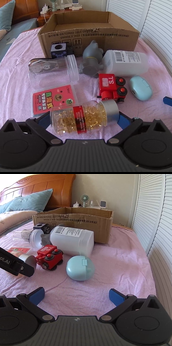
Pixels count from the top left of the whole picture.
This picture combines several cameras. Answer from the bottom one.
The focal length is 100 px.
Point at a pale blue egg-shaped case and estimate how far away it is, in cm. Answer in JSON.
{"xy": [80, 268], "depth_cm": 16.4}
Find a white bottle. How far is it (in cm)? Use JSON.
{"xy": [72, 239], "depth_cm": 17.9}
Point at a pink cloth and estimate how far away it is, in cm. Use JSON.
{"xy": [114, 270], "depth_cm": 19.2}
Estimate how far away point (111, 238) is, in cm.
30.8
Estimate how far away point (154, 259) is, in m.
0.45
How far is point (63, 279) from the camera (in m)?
0.17
